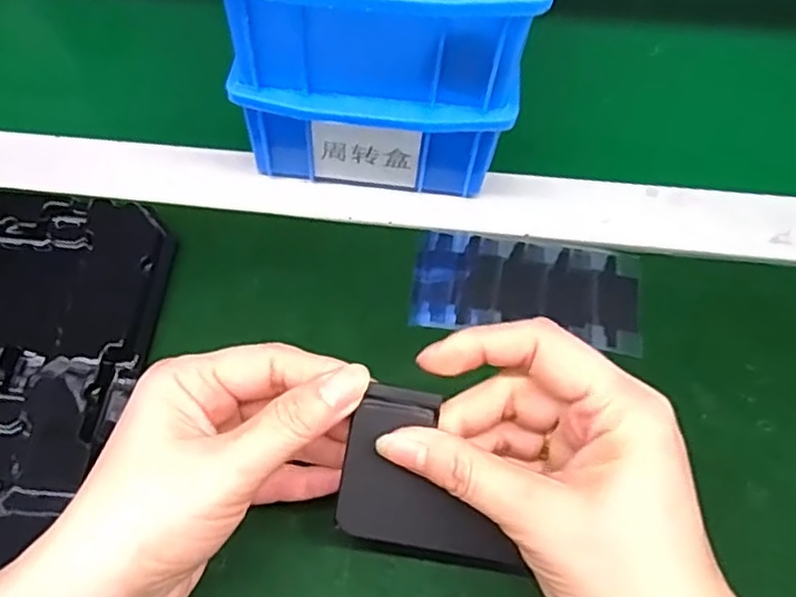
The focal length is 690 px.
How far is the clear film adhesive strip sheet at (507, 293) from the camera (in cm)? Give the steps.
Edges: (413, 274), (639, 307)
True size ≈ 11.3 cm
Size in pixels = √((639 − 413)² + (307 − 274)²) = 228 px
Distance = focal length × true size ÷ size in pixels = 690 × 11.3 ÷ 228 = 34.2 cm
